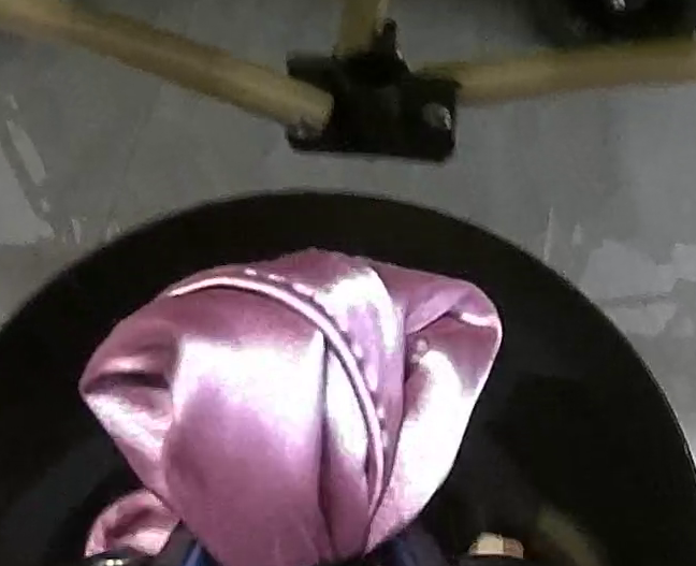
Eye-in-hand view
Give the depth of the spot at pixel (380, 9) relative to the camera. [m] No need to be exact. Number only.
0.24
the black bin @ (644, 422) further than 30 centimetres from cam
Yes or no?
no
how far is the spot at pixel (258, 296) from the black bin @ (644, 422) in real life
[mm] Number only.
148
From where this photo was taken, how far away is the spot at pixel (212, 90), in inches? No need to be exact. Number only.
8
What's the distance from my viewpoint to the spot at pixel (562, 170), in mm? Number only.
638
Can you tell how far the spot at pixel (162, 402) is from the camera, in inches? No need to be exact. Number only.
5
